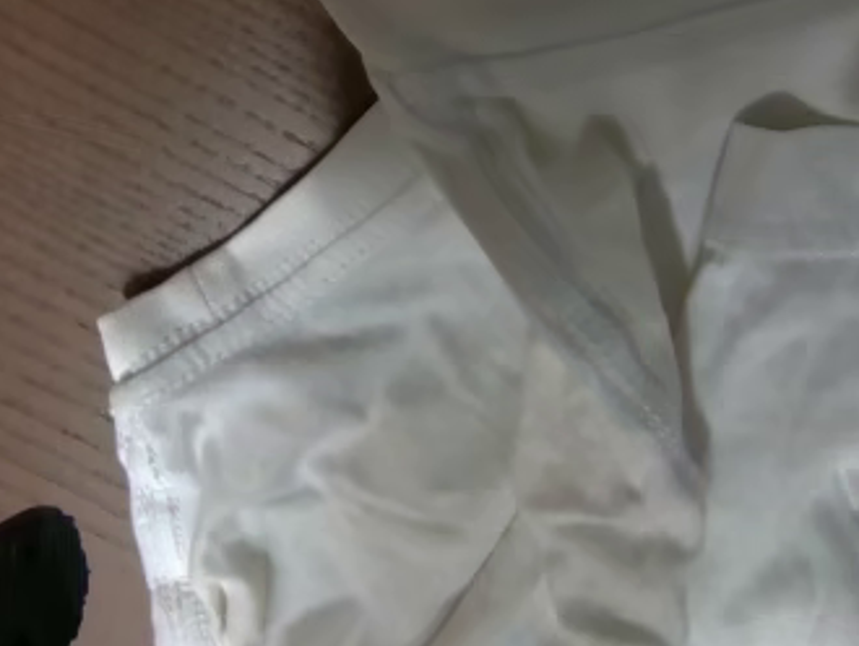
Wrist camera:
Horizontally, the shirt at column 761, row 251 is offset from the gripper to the right.
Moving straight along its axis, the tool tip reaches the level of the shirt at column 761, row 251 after 2.1 in.
